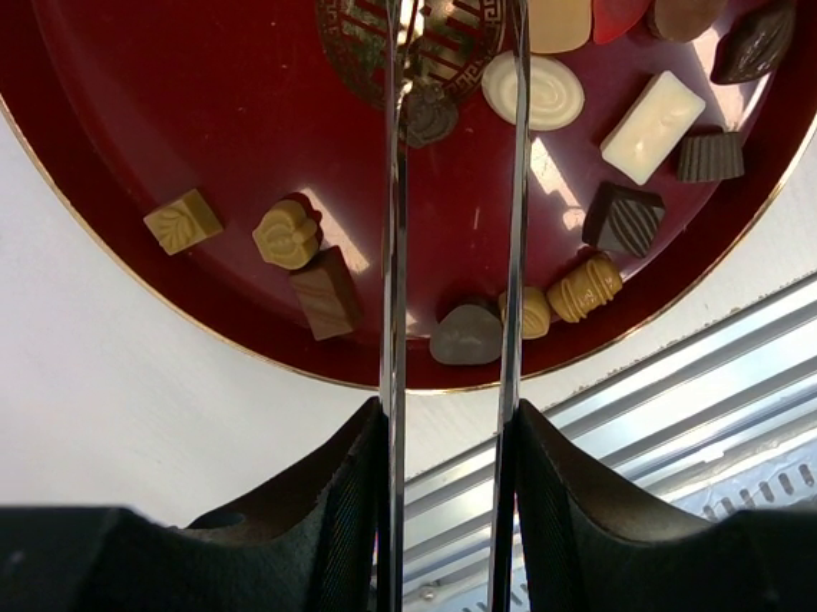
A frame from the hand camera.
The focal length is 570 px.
**Question:** Based on the image, is the cream-white bar at <667, 108> more than 0.048 m across? Return a boolean.
**Answer:** False

**Question:** In the photo, does the plate at <141, 103> lie right or left of the cream-white bar at <667, 108>?
**Answer:** Left

